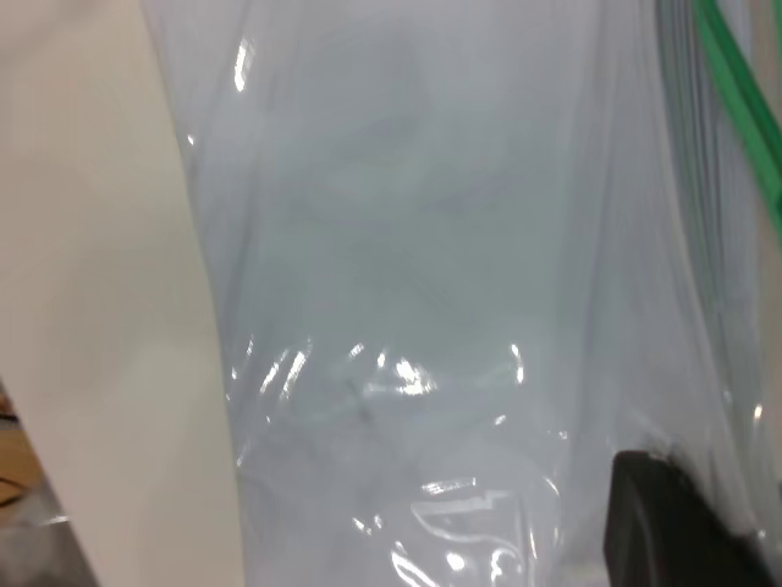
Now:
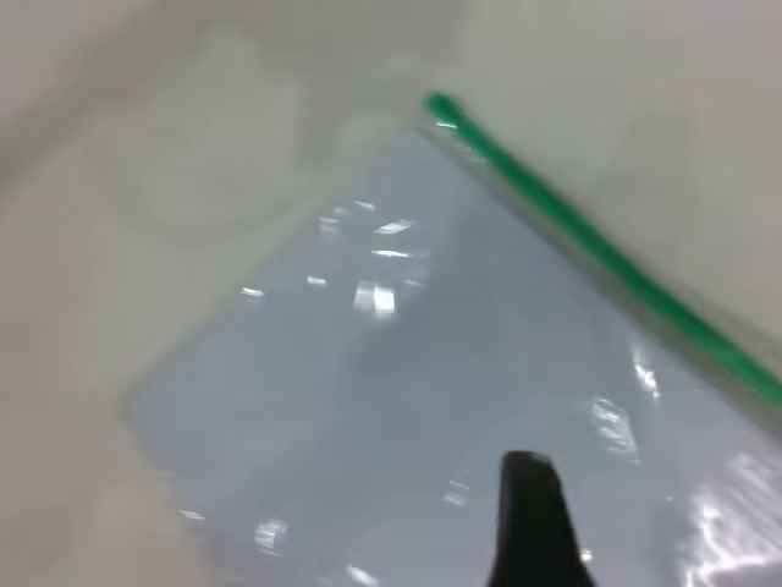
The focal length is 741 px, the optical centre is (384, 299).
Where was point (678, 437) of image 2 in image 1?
out of view
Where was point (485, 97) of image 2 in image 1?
out of view
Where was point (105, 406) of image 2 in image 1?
[142, 147]
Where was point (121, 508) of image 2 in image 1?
[182, 280]
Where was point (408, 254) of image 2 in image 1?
out of view
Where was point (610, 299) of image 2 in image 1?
out of view
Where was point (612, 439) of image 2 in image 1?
out of view
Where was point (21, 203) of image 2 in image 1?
out of view
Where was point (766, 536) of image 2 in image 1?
out of view
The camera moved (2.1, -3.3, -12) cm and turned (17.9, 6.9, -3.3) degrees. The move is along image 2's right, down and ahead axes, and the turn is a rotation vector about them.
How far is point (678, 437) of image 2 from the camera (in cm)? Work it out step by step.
In image 1: out of view, so can't triangulate
Estimated depth ≈ 29.0 cm
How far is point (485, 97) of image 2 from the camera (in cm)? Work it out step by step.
In image 1: out of view, so can't triangulate
Estimated depth ≈ 36.9 cm
